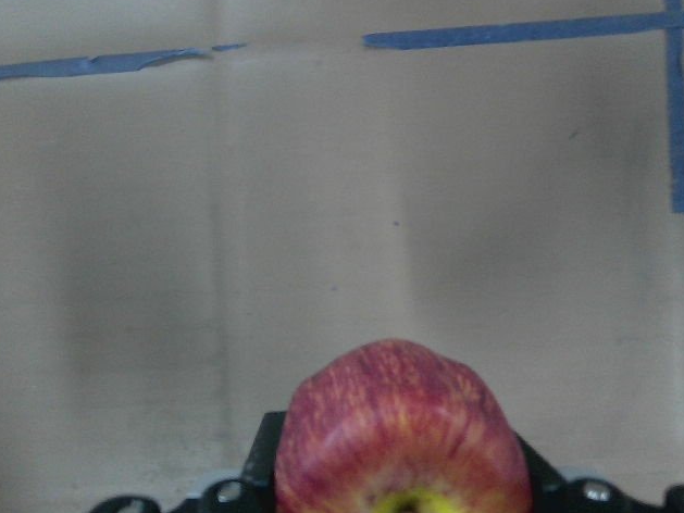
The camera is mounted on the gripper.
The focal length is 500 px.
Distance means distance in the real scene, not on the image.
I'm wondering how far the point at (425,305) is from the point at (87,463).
about 20.5 centimetres
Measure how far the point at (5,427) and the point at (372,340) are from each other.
about 20.8 centimetres
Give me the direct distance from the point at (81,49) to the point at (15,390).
about 19.1 centimetres
